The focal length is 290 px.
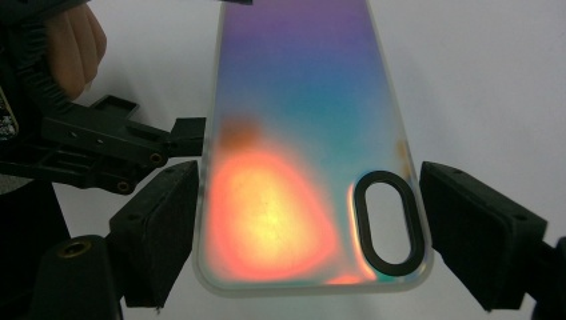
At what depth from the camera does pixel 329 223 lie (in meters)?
0.08

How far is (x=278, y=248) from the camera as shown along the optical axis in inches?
3.08

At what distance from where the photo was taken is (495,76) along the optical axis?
233 mm

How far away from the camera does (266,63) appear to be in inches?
4.08

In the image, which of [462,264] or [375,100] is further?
[375,100]

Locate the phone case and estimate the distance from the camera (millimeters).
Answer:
(310, 143), 88 millimeters

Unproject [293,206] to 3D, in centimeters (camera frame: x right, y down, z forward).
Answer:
(0.3, 1.3, 8.1)

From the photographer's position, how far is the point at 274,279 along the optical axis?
0.249ft

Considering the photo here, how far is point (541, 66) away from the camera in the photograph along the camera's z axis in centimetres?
23.3

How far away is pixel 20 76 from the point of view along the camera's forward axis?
0.382 ft

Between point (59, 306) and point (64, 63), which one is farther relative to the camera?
point (64, 63)

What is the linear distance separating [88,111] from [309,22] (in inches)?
4.14

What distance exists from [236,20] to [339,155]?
0.07m

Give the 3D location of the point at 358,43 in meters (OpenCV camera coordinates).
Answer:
(0.029, -0.044, 0.108)

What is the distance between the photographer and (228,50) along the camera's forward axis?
10.9cm

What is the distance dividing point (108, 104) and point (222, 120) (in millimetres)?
179

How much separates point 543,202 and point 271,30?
0.762 feet

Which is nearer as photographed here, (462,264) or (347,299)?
(462,264)
